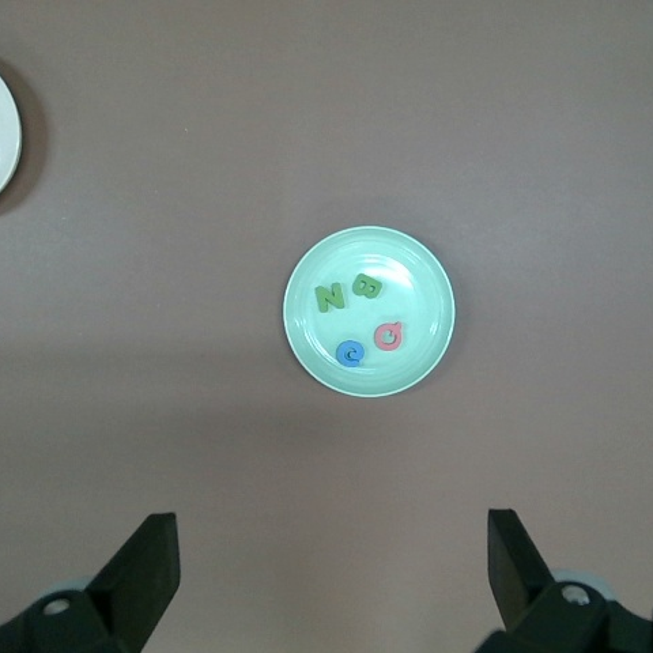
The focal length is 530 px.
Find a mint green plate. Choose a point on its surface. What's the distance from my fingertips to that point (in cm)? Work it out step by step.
Where the fingertips would meet: at (333, 520), depth ~ 16.4 cm
Mint green plate: at (369, 305), depth ~ 63.1 cm
Forward = object depth - fingertip depth = 63.1 - 16.4 = 46.7 cm
Right of the fingertips ~ 1.3 cm
Down from the fingertips ~ -8.8 cm
Distance = sqrt(forward**2 + right**2 + down**2) = sqrt(46.7**2 + 1.3**2 + (-8.8)**2) = 47.5 cm
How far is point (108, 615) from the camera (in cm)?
11.2
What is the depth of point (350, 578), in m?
0.666
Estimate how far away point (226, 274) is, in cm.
63.6
